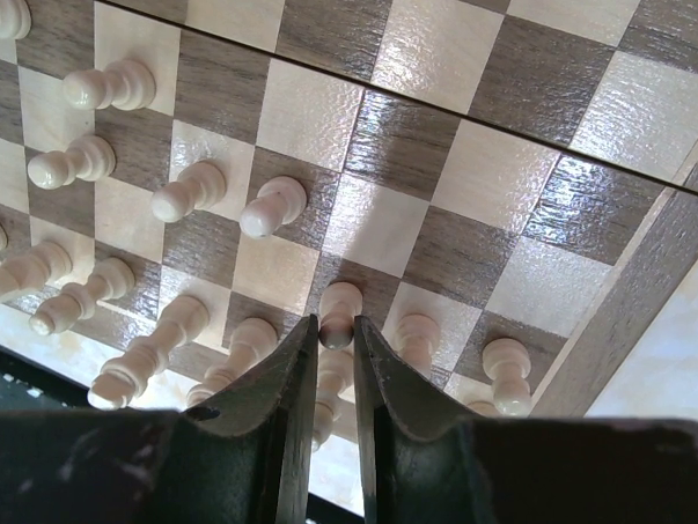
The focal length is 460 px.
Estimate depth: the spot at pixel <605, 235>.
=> 5.5 inches
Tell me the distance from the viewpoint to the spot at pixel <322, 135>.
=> 5.8 inches
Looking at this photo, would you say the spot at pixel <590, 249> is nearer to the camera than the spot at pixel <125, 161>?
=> yes
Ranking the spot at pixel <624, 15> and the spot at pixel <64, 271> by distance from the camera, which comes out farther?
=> the spot at pixel <64, 271>
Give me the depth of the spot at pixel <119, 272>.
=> 7.2 inches
